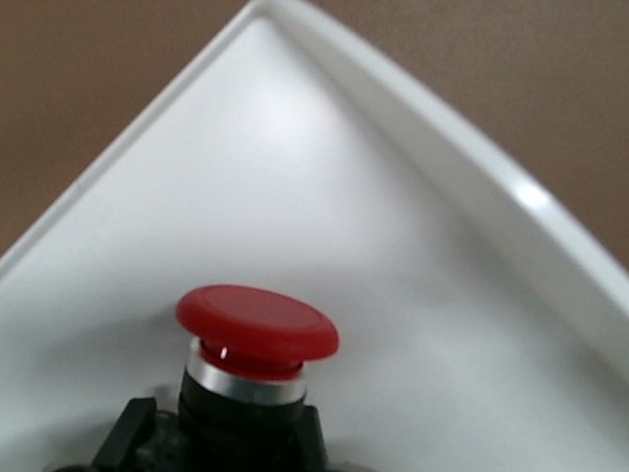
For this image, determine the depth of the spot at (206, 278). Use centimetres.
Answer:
16.6
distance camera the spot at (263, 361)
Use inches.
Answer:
5.4
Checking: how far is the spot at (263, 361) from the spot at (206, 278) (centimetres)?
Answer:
3.8
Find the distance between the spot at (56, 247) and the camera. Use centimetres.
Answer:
16.0
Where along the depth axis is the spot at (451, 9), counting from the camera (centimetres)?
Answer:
30.3
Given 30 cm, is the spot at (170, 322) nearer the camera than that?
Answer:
yes
